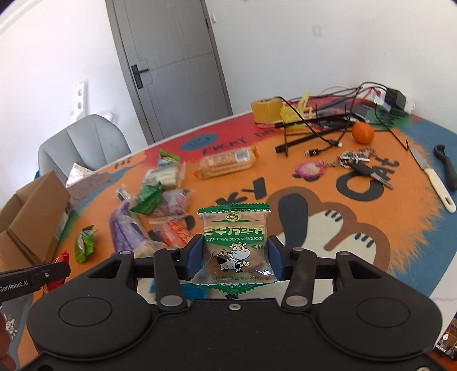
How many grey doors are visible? Just one
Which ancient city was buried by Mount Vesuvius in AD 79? Pompeii was buried when Mount Vesuvius erupted in AD 79.
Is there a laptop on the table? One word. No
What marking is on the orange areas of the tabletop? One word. Speckles
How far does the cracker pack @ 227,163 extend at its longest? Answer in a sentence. Judging from the image, the cracker pack @ 227,163 is about 0.097 m long.
